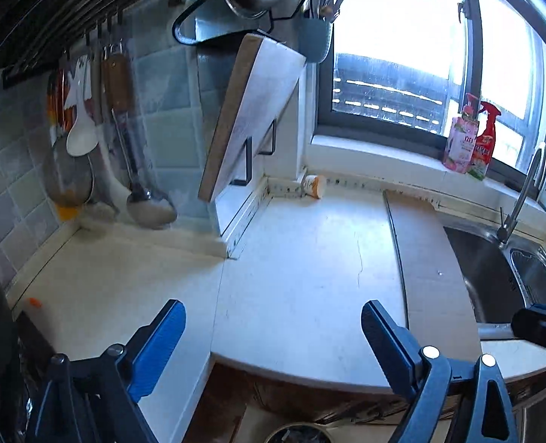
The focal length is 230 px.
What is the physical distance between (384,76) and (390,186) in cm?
37.6

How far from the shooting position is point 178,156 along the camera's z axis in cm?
33.7

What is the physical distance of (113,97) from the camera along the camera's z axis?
0.253 m

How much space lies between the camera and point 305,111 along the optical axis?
1.881ft

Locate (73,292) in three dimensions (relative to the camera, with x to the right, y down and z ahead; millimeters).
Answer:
(-422, 140, 340)

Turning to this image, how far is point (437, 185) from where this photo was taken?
1.906 feet

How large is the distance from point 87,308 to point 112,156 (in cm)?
28.6

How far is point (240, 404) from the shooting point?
607 mm

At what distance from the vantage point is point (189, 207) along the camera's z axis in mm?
395

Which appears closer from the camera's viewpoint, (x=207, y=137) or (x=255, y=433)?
(x=207, y=137)

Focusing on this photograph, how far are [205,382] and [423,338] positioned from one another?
335 mm

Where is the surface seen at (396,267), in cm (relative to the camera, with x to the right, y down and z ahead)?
(24.1, 8.6, 40.2)

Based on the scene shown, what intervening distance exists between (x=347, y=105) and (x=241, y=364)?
77.9cm

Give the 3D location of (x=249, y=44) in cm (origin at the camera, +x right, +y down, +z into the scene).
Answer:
(-2.2, -17.7, 18.2)

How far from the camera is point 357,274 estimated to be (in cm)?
39.2

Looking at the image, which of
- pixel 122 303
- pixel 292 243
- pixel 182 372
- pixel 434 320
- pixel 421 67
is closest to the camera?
pixel 182 372

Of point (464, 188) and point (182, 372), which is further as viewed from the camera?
point (464, 188)

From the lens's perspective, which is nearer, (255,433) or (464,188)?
(464,188)

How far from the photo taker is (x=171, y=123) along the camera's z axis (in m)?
0.305

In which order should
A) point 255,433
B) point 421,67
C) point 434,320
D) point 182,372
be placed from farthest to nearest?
1. point 255,433
2. point 421,67
3. point 434,320
4. point 182,372

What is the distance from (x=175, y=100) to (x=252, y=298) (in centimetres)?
32.6

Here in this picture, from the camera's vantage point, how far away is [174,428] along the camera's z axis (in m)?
0.183

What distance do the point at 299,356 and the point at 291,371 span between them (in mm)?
26
